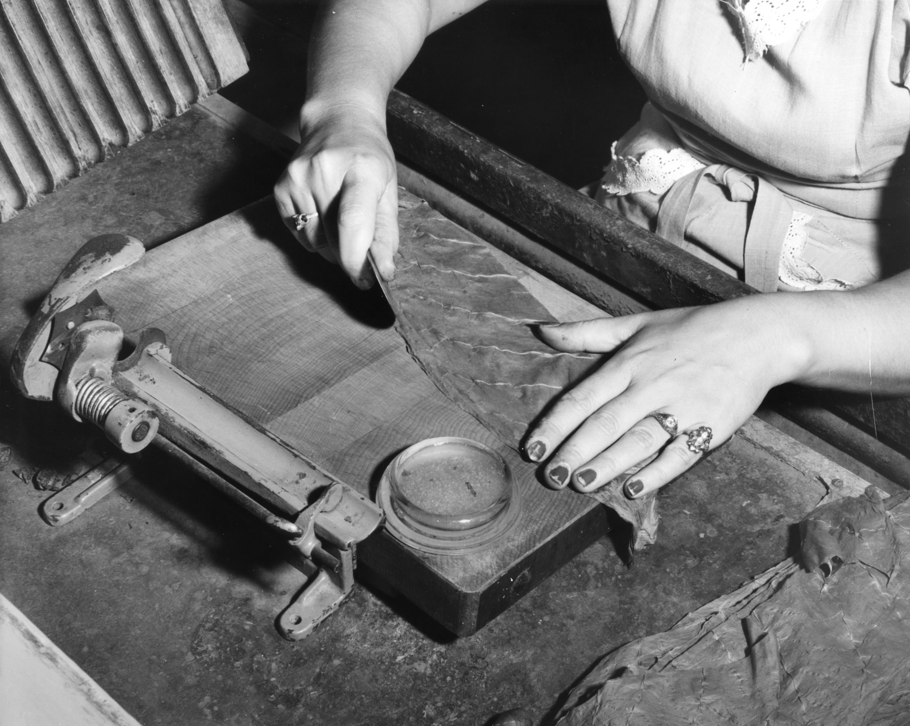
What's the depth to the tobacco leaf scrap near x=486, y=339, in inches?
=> 34.8 inches
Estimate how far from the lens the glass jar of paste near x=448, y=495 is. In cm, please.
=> 76.9 centimetres
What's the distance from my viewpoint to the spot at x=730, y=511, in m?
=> 0.862 metres
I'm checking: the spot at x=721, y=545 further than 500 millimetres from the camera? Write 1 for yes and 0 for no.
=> 1
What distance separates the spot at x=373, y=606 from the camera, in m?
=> 0.816 metres
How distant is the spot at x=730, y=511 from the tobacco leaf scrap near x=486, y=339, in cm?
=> 18.5 centimetres
